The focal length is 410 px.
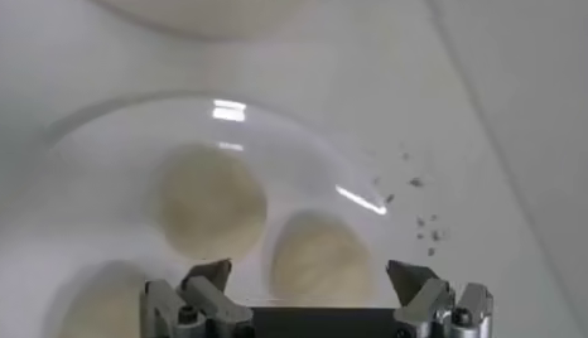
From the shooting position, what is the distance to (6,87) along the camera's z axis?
29.1 cm

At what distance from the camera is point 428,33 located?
0.54 metres

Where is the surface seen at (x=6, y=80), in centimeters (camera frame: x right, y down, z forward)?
(-20.6, -6.4, 29.3)

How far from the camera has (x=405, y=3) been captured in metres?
0.54

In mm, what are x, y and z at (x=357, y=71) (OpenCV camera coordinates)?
(69, -106, 450)

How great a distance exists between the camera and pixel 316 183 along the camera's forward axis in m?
0.35

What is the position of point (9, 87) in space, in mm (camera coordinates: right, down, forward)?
(-203, -58, 291)

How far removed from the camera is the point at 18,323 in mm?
229

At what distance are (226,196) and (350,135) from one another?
6.27 inches

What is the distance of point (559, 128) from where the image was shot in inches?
17.02

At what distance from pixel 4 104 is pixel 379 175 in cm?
31.4

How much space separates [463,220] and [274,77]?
9.56 inches

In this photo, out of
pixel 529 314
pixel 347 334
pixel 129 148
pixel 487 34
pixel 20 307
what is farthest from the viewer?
pixel 487 34

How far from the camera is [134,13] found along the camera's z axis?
359 mm

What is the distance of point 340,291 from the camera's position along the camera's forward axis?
0.33 meters

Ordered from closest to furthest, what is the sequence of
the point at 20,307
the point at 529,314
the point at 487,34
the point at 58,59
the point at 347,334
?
the point at 347,334 → the point at 20,307 → the point at 58,59 → the point at 529,314 → the point at 487,34

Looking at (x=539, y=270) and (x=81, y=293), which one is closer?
(x=81, y=293)

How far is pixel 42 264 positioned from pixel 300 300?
6.95 inches

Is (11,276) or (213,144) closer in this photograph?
(11,276)

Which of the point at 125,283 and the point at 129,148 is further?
the point at 129,148

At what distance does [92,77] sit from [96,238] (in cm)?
13.1

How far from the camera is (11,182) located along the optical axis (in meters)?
0.27

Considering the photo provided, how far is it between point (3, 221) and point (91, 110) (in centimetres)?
10.6
